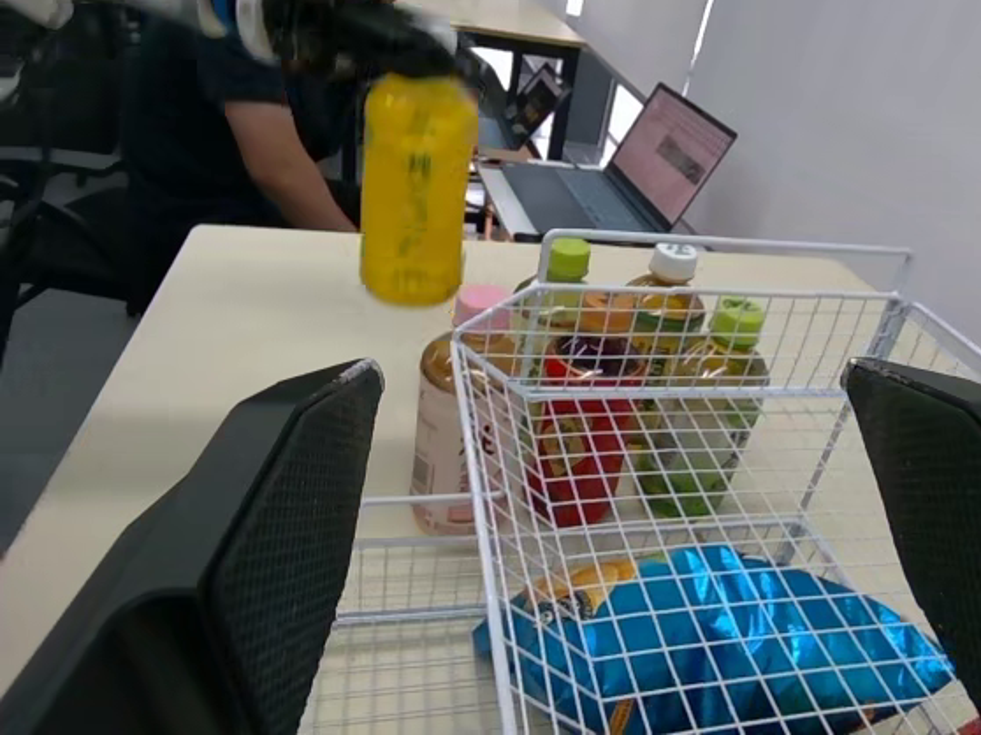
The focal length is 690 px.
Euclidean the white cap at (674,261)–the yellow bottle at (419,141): 18.2 centimeters
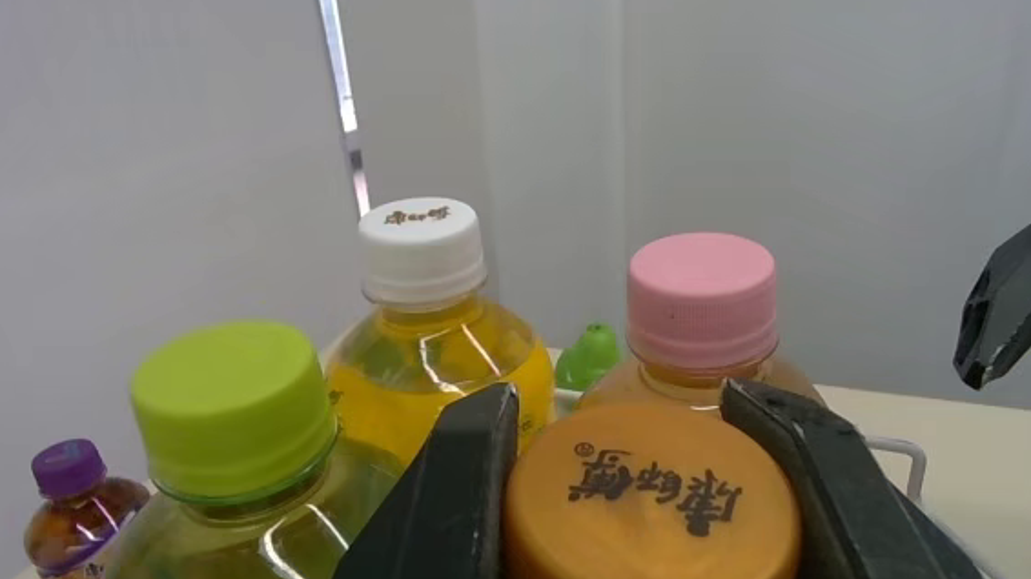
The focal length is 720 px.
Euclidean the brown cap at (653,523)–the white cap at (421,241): 11.2 centimeters
